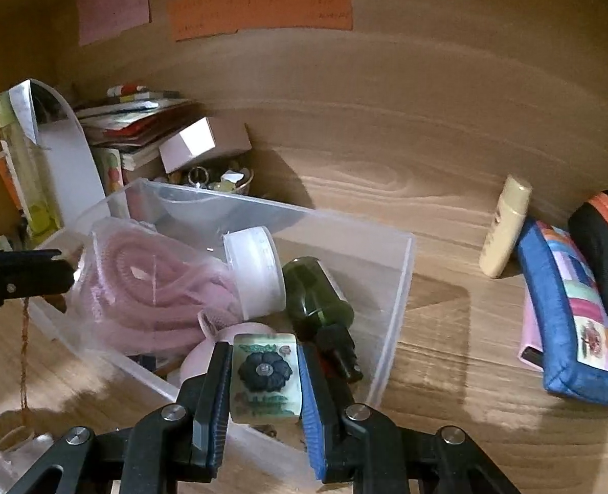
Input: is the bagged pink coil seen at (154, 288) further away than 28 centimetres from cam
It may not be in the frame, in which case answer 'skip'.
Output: No.
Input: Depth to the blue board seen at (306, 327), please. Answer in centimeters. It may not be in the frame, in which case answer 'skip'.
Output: skip
